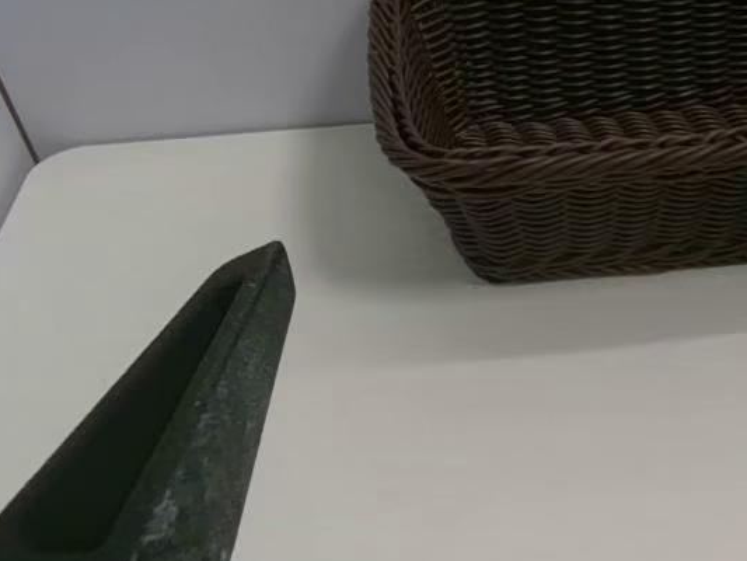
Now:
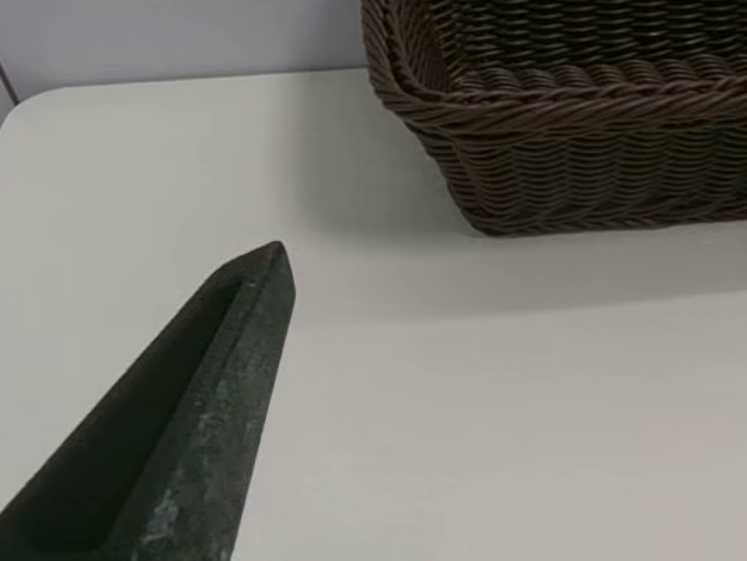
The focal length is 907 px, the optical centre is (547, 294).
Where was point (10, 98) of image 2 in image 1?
[31, 157]
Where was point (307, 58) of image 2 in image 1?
[316, 114]
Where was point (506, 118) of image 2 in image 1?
[506, 172]
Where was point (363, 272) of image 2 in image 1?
[371, 320]
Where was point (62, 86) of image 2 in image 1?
[82, 144]
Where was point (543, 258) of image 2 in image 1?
[544, 305]
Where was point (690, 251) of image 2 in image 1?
[686, 296]
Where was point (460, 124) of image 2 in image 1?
[462, 178]
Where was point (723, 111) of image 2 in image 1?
[713, 162]
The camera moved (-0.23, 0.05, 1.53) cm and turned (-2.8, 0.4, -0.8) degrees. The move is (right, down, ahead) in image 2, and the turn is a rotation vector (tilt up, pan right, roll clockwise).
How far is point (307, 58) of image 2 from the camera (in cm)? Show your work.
Match in image 1: (316, 114)
Lens distortion: small
With the camera's turn undone = (316, 114) rotated by (2.8, -0.4, 0.8) degrees = (310, 64)
Shift in y = 64 - 58 = 6 px, too small to triangulate
Depth ≈ 54.0 cm
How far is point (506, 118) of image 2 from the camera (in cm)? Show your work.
Match in image 1: (506, 172)
Lens distortion: small
With the camera's turn undone = (506, 172) rotated by (2.8, -0.4, 0.8) degrees = (501, 126)
Shift in y = 126 - 118 = 8 px, too small to triangulate
Depth ≈ 34.9 cm
